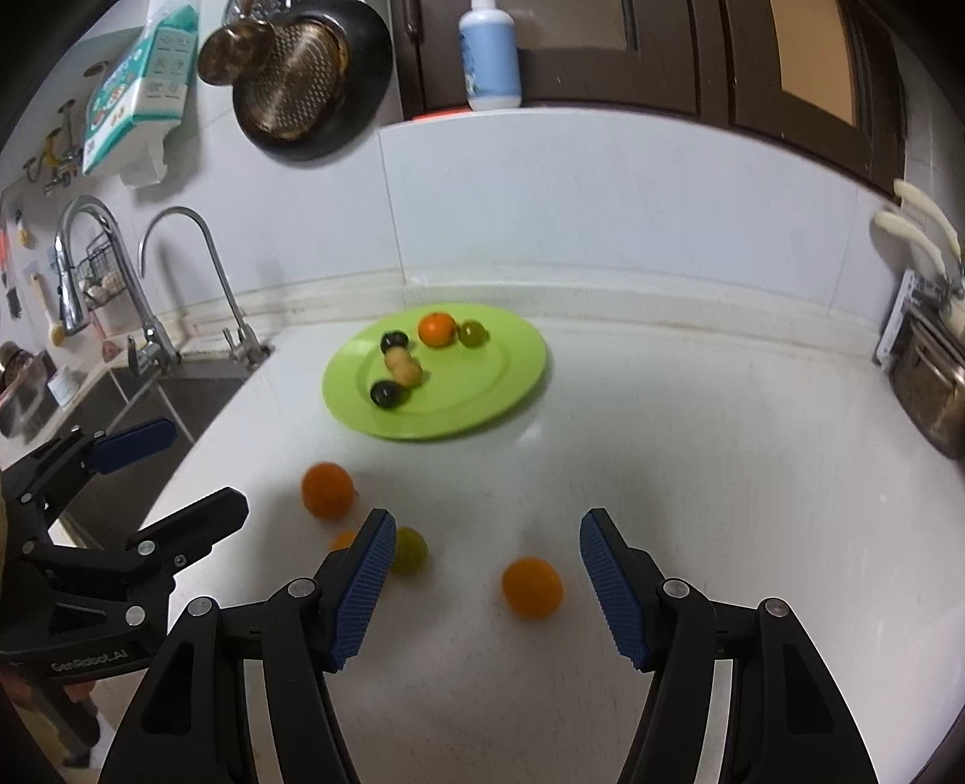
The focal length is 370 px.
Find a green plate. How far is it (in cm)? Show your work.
Position in the image: (467, 388)
Endpoints: (324, 398), (544, 343)
Size in pixels = sqrt((544 - 324)^2 + (398 - 343)^2) = 227 px
Real size ≈ 21.6 cm
Distance from the camera = focal length * real size / size in pixels = 370 * 21.6 / 227 = 35.2 cm
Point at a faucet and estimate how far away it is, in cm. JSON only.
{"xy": [249, 352], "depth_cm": 43.8}
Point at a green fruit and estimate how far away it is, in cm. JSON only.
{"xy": [410, 546], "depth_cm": 20.6}
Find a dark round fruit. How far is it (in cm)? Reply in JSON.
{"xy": [393, 338], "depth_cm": 37.0}
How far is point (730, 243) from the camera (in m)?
0.329
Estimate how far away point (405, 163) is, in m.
0.340
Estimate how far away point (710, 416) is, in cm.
29.1
